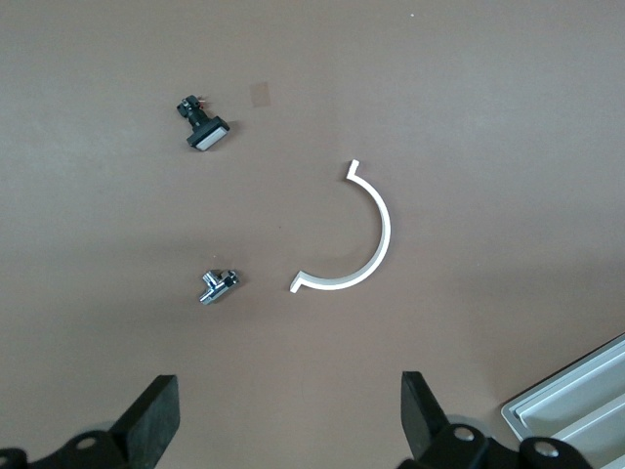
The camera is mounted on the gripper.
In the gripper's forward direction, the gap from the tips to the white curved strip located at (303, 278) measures 0.348 metres.
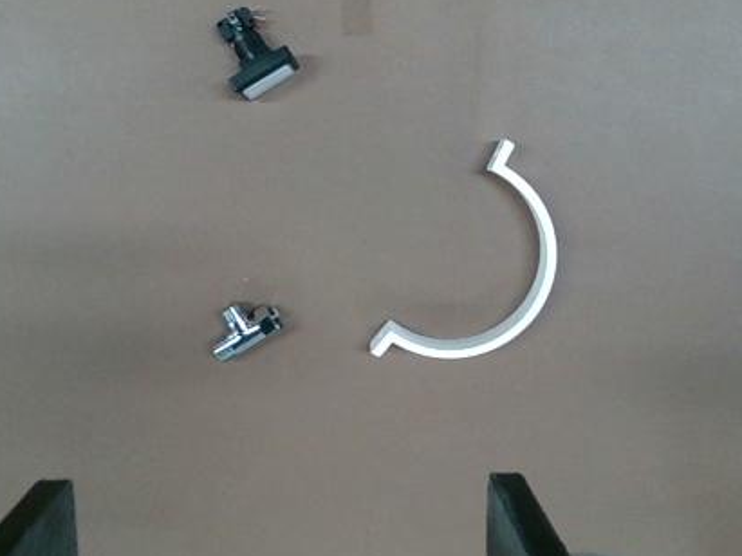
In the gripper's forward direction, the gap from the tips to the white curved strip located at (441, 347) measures 0.384 metres.
